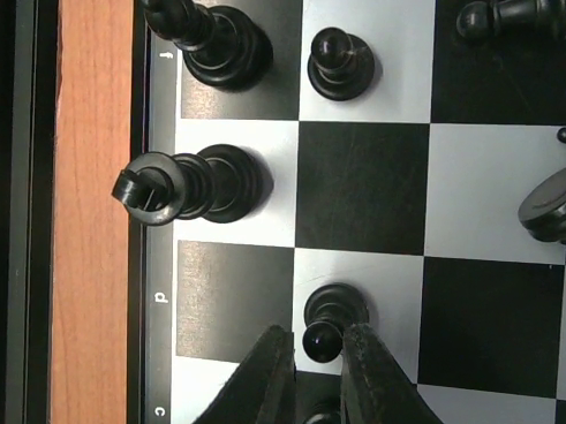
In the actual world, the surface at <563, 315> is how far from the surface at <80, 169>?
141 millimeters

Let me know the depth of the surface at <563, 315>.
100 millimeters

Does the gap between the lens and the surface at <80, 169> exceed 200 millimeters? Write 1 for yes and 0 for no.
0

